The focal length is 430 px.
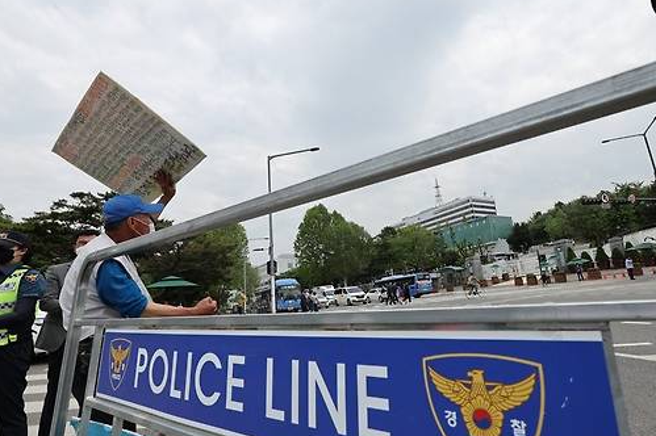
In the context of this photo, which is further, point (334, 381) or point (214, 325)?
point (214, 325)

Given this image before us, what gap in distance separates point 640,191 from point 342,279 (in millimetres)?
38277

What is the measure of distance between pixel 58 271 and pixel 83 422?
255 cm

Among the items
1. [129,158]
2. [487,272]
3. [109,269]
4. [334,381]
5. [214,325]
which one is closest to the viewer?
[334,381]

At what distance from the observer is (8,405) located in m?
3.03

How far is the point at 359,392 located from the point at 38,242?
31.0m

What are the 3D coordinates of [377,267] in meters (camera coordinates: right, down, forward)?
(7.90, 7.66, 66.43)

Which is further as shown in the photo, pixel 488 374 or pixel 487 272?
pixel 487 272

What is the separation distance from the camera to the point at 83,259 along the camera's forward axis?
197 cm

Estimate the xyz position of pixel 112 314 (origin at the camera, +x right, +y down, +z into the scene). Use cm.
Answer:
(-99, 45, 208)

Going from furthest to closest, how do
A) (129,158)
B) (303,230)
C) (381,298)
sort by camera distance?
1. (303,230)
2. (381,298)
3. (129,158)

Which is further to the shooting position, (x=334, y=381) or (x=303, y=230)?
(x=303, y=230)

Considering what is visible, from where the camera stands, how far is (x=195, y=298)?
31453 millimetres

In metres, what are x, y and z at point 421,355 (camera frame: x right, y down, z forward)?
(0.18, 0.26, 0.79)

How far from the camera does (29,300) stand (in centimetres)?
327

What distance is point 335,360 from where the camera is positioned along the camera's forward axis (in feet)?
3.14

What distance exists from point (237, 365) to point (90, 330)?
1285mm

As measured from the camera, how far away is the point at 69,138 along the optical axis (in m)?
2.71

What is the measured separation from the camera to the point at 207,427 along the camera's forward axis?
1242 millimetres

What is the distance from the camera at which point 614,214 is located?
38.0m

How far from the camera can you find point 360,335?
917 millimetres

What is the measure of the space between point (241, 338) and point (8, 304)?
9.16 ft

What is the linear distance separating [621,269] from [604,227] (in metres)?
9.80
